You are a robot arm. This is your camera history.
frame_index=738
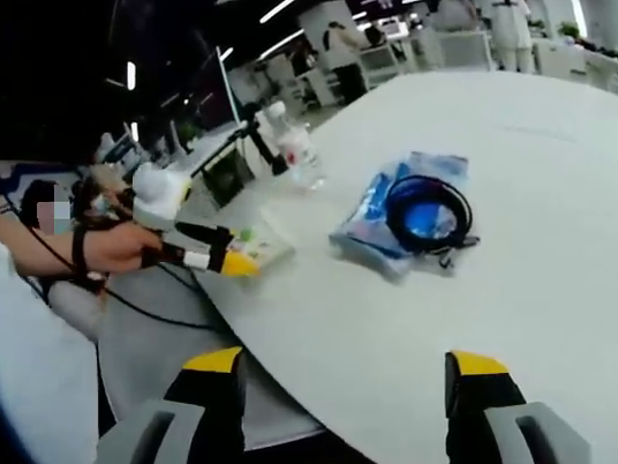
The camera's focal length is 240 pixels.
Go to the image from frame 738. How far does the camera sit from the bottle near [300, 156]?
16.5 inches
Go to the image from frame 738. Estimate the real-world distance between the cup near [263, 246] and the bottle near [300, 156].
7.4 inches
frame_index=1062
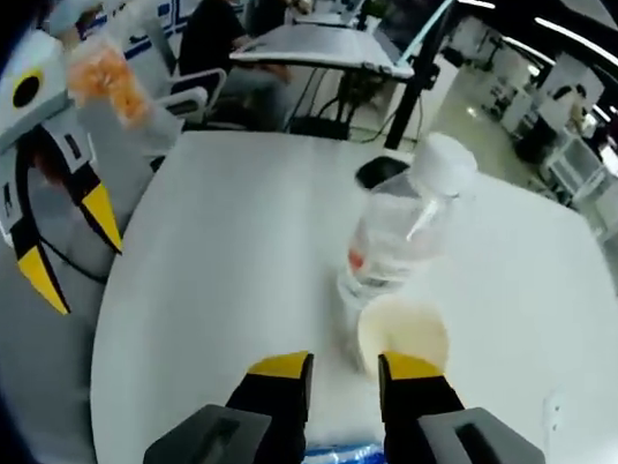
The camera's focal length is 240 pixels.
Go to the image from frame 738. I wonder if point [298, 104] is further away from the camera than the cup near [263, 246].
yes
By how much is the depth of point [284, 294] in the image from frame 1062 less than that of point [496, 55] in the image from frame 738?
47.1 inches
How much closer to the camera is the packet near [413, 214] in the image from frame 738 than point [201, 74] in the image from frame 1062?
27.0 inches
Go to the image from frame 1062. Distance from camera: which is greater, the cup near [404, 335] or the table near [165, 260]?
the table
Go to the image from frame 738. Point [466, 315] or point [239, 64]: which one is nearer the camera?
point [466, 315]
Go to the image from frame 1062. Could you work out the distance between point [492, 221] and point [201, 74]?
52.7 inches
